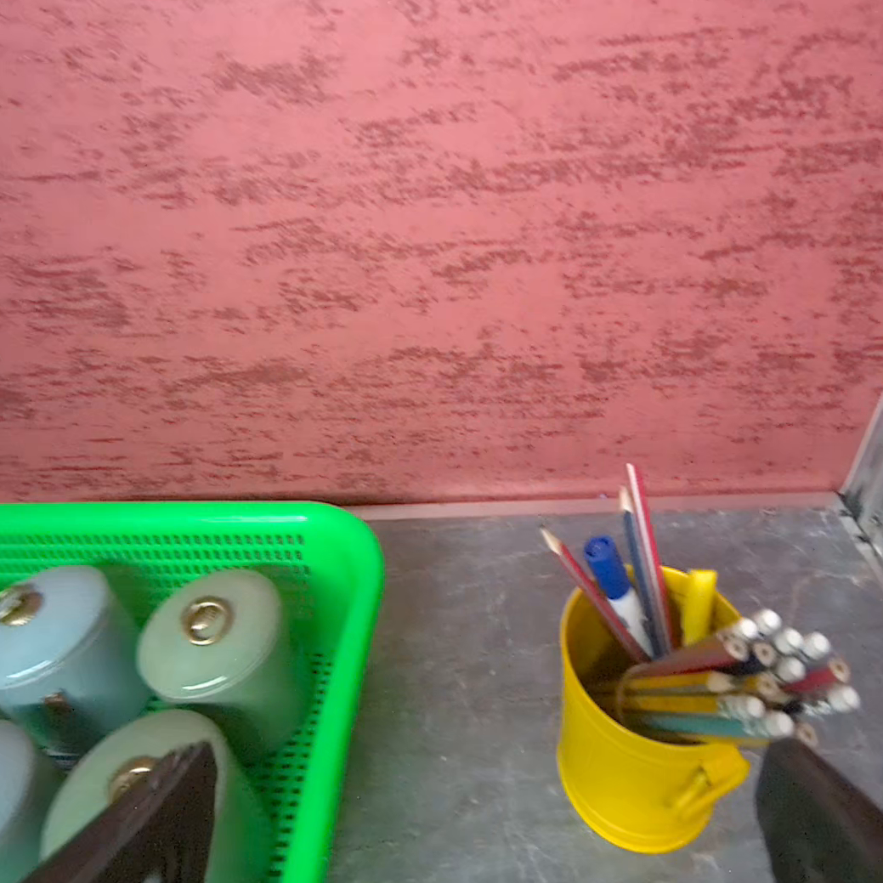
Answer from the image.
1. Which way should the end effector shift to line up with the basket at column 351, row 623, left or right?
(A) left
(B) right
A
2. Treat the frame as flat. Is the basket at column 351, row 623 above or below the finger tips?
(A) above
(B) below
A
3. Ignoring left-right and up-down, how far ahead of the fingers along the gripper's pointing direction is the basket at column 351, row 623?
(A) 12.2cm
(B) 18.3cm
B
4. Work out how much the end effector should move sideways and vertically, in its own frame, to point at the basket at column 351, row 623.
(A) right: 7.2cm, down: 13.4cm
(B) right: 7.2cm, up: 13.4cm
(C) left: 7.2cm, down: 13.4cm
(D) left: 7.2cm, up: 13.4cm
C
